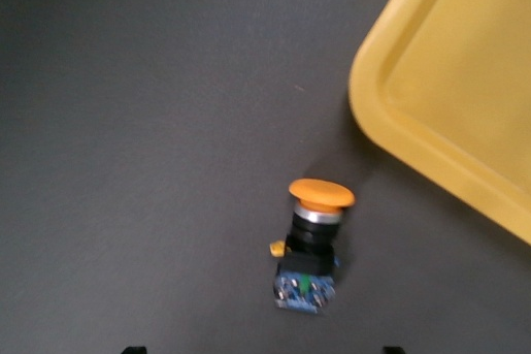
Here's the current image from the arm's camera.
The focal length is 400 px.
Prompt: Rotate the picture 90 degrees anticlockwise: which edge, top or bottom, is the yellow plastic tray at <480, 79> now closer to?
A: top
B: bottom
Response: A

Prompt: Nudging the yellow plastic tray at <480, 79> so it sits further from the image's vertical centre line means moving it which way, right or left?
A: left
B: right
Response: B

